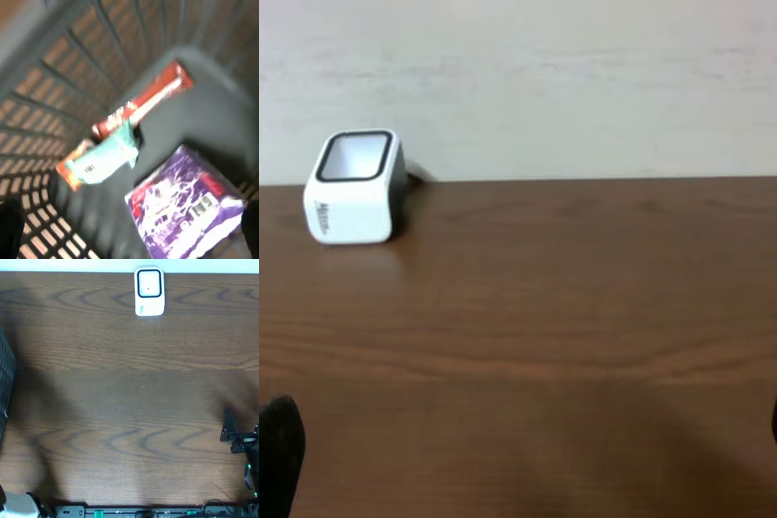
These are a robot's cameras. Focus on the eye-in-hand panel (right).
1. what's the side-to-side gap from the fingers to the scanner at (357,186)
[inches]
left 6.8 inches
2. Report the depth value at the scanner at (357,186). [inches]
18.5 inches
